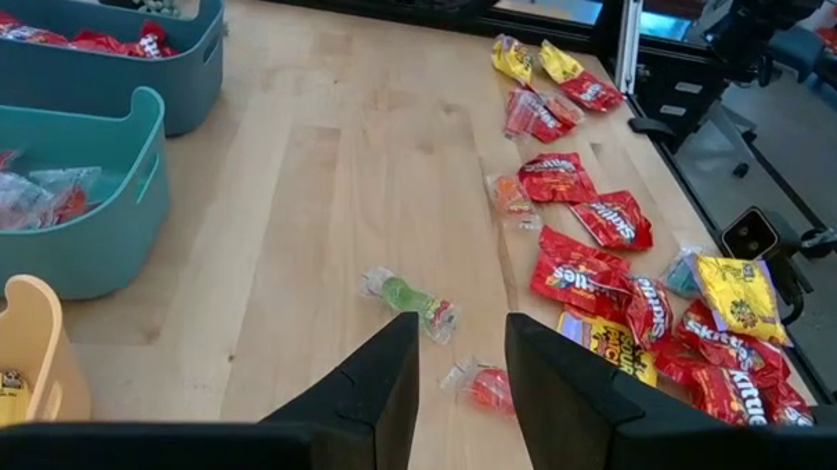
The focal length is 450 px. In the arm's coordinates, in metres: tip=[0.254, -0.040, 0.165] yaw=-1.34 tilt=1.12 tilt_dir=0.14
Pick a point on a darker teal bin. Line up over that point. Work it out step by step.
Darker teal bin: at (56, 78)
Spot straight below the gripper: below the image
Offset right in the image ~ -0.277 m
Offset up in the image ~ 0.264 m
Image right, in the arm's axes = (cos(yaw), sin(yaw)) = (cos(-1.34), sin(-1.34)) = (0.229, -0.973)
Image up, in the arm's axes = (-sin(yaw), cos(yaw)) = (0.973, 0.229)
Move = offset right * image right + offset up * image up = -0.277 * (0.229, -0.973) + 0.264 * (0.973, 0.229) = (0.193, 0.330) m
Goal = tip + move = (0.254, -0.040) + (0.193, 0.330) = (0.447, 0.290) m
Length of the move = sqrt(0.193**2 + 0.330**2) = 0.382 m
Lined up before the move (within 0.02 m)? 0.382 >= 0.02, so no
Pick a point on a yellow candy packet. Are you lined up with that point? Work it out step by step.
Yellow candy packet: at (735, 284)
Spot straight below the gripper: below the image
Offset right in the image ~ 0.271 m
Offset up in the image ~ 0.173 m
Image right, in the arm's axes = (cos(yaw), sin(yaw)) = (cos(-1.34), sin(-1.34)) = (0.229, -0.973)
Image up, in the arm's axes = (-sin(yaw), cos(yaw)) = (0.973, 0.229)
Move = offset right * image right + offset up * image up = 0.271 * (0.229, -0.973) + 0.173 * (0.973, 0.229) = (0.230, -0.224) m
Goal = tip + move = (0.254, -0.040) + (0.230, -0.224) = (0.484, -0.264) m
Length of the move = sqrt(0.230**2 + (-0.224)**2) = 0.321 m
Lined up (within 0.02 m)? 0.321 >= 0.02, so no
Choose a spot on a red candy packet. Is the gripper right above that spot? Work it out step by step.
Red candy packet: at (554, 177)
Spot straight below the gripper: below the image
Offset right in the image ~ 0.140 m
Offset up in the image ~ 0.294 m
Image right, in the arm's axes = (cos(yaw), sin(yaw)) = (cos(-1.34), sin(-1.34)) = (0.229, -0.973)
Image up, in the arm's axes = (-sin(yaw), cos(yaw)) = (0.973, 0.229)
Move = offset right * image right + offset up * image up = 0.140 * (0.229, -0.973) + 0.294 * (0.973, 0.229) = (0.318, -0.069) m
Goal = tip + move = (0.254, -0.040) + (0.318, -0.069) = (0.572, -0.109) m
Length of the move = sqrt(0.318**2 + (-0.069)**2) = 0.325 m
Lined up (within 0.02 m)? 0.325 >= 0.02, so no
